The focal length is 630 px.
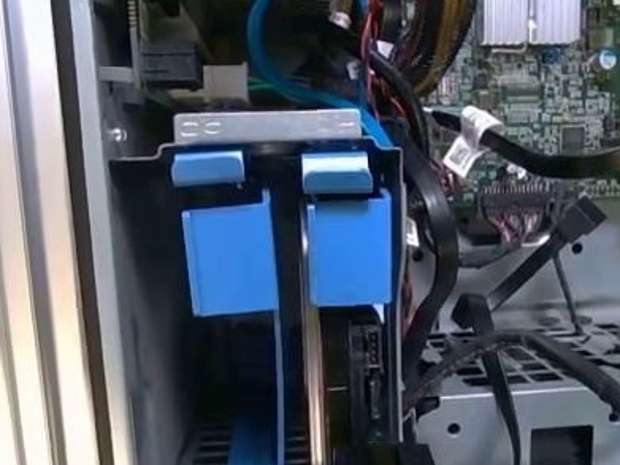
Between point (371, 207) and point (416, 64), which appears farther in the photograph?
point (416, 64)

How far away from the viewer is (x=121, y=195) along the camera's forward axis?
150 mm

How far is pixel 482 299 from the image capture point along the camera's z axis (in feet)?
0.93

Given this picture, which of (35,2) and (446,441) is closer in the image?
(446,441)

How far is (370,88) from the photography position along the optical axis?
20.7cm

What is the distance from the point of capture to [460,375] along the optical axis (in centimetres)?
23.3

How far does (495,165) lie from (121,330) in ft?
0.67

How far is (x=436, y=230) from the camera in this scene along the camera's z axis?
0.19m

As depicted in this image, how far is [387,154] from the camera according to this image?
0.15 m

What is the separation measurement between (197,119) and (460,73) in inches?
6.81

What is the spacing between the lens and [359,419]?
16.4 centimetres

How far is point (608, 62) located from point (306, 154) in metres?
0.20

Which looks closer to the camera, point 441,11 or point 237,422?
point 441,11

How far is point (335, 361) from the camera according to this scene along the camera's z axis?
162 mm

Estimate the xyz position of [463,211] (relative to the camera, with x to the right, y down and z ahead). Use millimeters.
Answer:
(72, -10, 293)

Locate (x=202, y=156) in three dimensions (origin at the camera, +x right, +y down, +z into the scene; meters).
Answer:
(-0.025, -0.017, 0.148)

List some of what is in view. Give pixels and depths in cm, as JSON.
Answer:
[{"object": "disk", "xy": [346, 246], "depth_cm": 15.4}]

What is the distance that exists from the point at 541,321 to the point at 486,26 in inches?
5.65
